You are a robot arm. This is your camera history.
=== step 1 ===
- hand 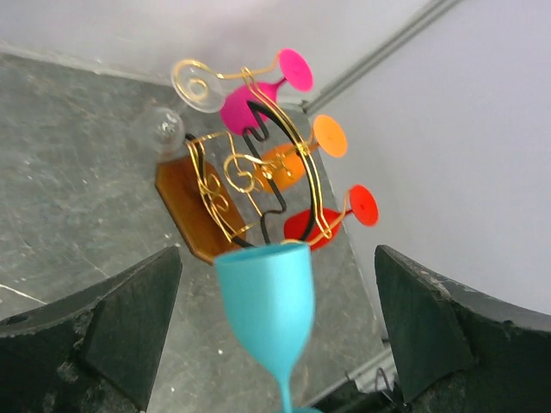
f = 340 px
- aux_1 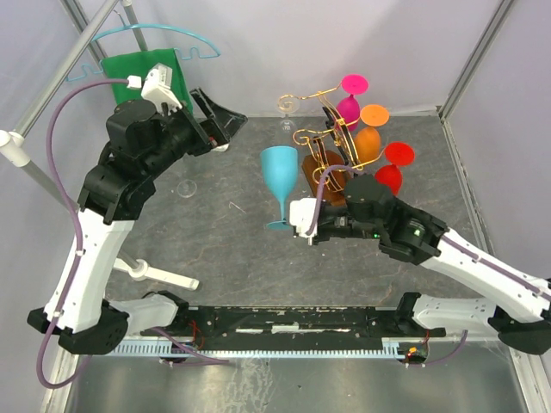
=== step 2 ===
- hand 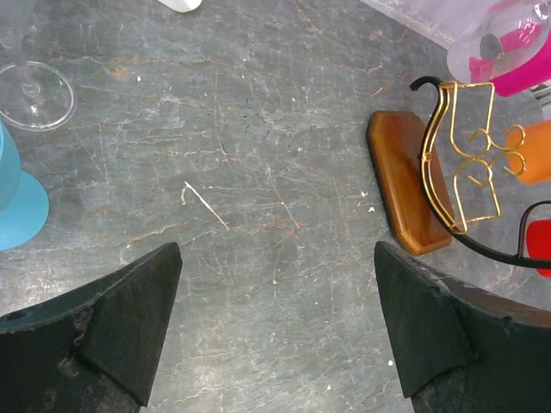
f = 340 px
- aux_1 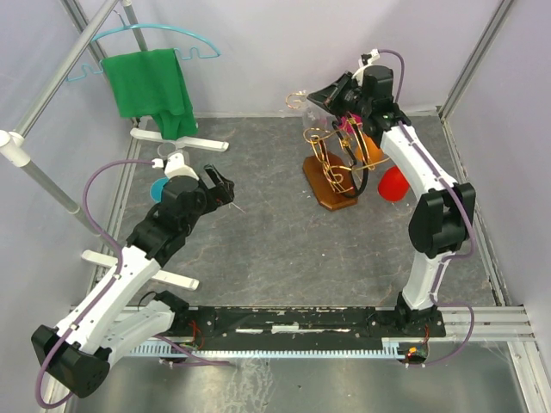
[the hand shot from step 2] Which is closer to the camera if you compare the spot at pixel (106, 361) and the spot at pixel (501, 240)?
The spot at pixel (106, 361)

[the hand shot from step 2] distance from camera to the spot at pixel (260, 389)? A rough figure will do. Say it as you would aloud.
Thirty-five centimetres

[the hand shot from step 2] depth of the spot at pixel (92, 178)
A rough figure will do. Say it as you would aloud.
Thirty-two centimetres

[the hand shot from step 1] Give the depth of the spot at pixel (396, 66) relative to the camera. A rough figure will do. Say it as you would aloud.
Eighty-six centimetres

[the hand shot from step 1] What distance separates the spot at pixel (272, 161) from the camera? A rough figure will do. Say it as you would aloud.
Fifty-two centimetres

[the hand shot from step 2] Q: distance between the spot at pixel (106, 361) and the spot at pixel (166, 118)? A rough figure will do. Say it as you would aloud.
Thirty-two centimetres

